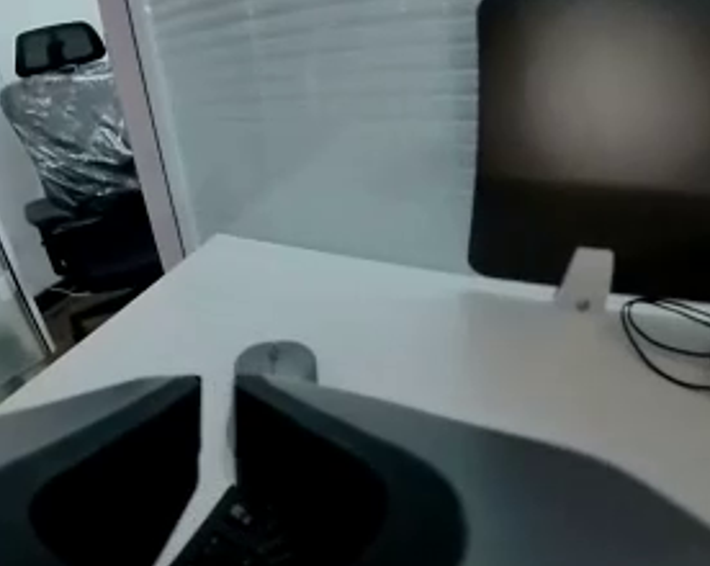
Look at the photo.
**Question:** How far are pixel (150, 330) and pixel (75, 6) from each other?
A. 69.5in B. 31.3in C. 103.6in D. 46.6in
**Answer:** A.

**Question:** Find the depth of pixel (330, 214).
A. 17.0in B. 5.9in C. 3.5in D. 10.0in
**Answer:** A.

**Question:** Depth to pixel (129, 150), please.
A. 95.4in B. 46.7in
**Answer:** B.

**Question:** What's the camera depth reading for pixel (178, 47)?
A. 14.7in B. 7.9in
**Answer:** A.

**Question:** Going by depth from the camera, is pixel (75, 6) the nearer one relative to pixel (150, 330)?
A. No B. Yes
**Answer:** A.

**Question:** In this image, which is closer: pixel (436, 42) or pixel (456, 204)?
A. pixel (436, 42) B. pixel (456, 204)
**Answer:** A.

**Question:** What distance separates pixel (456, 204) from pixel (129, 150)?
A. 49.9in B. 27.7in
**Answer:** A.

